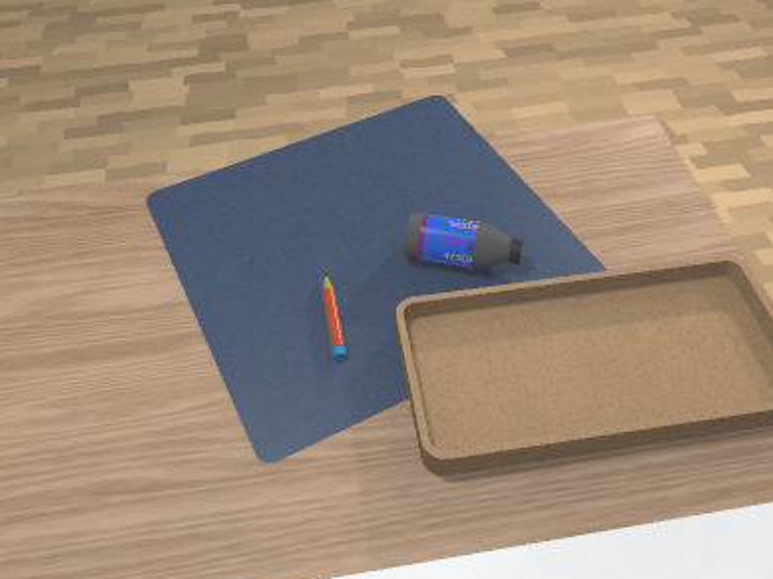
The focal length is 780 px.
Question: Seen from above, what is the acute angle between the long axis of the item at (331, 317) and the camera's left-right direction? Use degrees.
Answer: 79

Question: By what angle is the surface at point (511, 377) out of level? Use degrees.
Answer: 0

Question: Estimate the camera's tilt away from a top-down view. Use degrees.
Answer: 38

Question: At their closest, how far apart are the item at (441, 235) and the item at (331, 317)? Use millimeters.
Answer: 91

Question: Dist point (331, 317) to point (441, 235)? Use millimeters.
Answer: 153

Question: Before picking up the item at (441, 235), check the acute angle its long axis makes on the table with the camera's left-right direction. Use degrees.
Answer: 13

